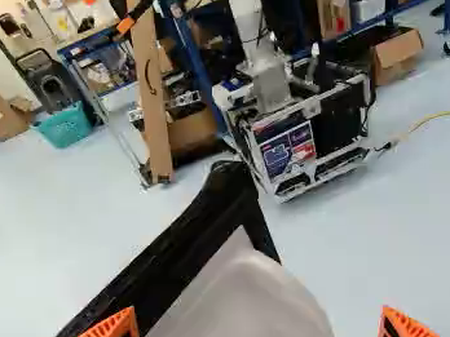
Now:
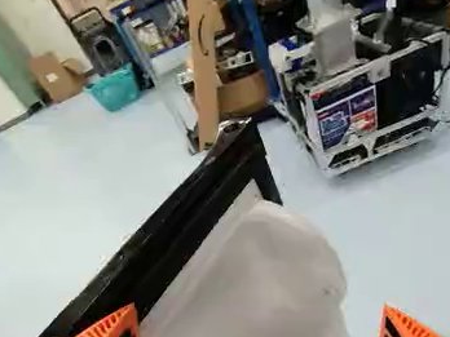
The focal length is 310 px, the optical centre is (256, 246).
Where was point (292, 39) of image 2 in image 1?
[233, 81]
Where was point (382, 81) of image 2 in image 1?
[315, 117]
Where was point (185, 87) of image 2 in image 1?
[135, 123]
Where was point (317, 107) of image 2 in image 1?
[260, 141]
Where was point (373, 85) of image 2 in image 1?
[307, 121]
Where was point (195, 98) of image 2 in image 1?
[146, 134]
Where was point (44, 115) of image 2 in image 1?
out of view
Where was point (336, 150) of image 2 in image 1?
[281, 178]
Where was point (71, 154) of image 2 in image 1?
[18, 192]
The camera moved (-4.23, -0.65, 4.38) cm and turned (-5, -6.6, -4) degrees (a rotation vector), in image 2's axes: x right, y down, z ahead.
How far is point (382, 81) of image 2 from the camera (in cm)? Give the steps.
Match in image 1: (315, 117)
Lens distortion: small
Without the rotation = (315, 117) rotated by (5, 6.6, 4) degrees = (367, 85)
Shift in x = 367 - 382 = -15 px
Pixels from centre = 367 - 256 = 111 px
Depth = (focal length * move right - pixels from centre * move ahead) / shift = (310 * (-4.23) - 111 * 4.38) / (-15) = (-1311.3 - 486.18) / (-15) = -1797.48 / (-15) = 119.8 cm
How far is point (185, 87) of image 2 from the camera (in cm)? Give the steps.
Match in image 1: (135, 123)
Lens distortion: small
Without the rotation = (135, 123) rotated by (5, 6.6, 4) degrees = (180, 89)
Shift in x = 180 - 185 = -5 px, too small to triangulate
Depth by eye ≈ 197.4 cm
